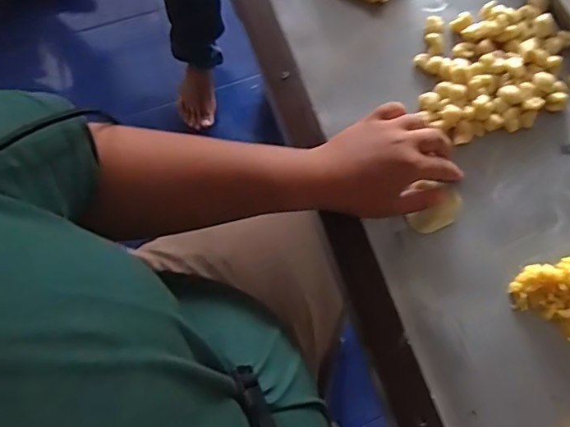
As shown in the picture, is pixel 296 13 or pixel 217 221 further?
pixel 296 13

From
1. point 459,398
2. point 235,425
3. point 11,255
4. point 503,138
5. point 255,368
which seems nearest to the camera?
point 11,255

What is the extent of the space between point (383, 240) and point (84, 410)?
316mm

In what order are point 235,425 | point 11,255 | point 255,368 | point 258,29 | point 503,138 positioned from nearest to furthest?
point 11,255 < point 235,425 < point 255,368 < point 503,138 < point 258,29

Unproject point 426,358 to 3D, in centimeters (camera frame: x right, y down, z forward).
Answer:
(13.5, 13.3, 46.7)

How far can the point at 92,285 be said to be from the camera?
0.269 m

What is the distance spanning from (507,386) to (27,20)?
1513 mm

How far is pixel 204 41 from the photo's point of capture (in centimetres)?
118.2

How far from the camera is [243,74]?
131.3cm

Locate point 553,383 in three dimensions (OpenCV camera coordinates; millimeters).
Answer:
(253, 160, 451)

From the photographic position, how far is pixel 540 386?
1.485 ft

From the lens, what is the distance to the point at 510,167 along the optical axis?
49.8 centimetres

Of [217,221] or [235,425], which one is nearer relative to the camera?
[235,425]

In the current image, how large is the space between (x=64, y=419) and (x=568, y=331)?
16.77 inches

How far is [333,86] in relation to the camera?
0.551 metres

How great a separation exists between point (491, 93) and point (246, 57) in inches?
34.28

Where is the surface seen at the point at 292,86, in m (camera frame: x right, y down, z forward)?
(0.010, -0.140, 0.535)

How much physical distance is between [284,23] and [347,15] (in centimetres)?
7.7

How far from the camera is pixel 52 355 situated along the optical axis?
0.754 ft

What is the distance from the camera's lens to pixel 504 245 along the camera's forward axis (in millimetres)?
485

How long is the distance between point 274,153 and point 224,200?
59 mm

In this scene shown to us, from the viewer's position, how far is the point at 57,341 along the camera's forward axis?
23.5 cm

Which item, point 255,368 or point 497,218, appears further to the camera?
point 497,218
